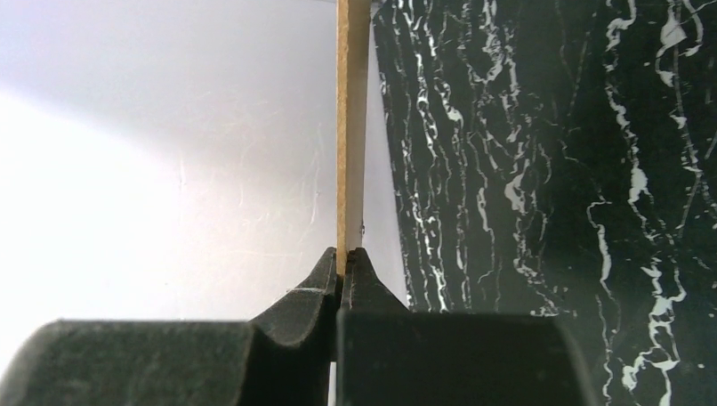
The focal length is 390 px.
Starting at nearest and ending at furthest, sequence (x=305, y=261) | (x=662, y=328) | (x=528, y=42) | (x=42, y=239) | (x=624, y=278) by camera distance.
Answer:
(x=662, y=328) → (x=624, y=278) → (x=528, y=42) → (x=42, y=239) → (x=305, y=261)

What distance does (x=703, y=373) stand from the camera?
267 mm

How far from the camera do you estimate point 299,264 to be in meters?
0.59

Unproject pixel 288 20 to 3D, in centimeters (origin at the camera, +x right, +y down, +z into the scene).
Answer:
(-11.3, -29.6, 63.0)

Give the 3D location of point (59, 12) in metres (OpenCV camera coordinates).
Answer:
(-0.385, -0.244, 0.503)

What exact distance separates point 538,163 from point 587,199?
62 mm

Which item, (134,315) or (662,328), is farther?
(134,315)

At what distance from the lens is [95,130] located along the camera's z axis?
0.50m

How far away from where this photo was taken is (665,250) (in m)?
0.28

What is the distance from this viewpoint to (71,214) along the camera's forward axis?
0.48m

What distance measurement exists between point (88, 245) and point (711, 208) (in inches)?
24.53

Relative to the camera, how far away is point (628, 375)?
31.5cm

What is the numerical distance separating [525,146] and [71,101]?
0.55m

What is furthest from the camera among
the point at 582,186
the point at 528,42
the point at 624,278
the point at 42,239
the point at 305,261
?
the point at 305,261

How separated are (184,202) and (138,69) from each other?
0.19 meters

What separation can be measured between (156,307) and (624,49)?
1.895 feet

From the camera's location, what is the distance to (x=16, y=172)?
462mm

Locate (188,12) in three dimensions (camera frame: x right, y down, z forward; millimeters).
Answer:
(-248, -277, 568)

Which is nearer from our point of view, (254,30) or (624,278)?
(624,278)

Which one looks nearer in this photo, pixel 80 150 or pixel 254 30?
pixel 80 150

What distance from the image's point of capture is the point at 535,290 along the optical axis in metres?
0.40

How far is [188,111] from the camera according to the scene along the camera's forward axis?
55.0 cm

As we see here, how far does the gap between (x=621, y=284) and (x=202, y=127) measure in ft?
1.75
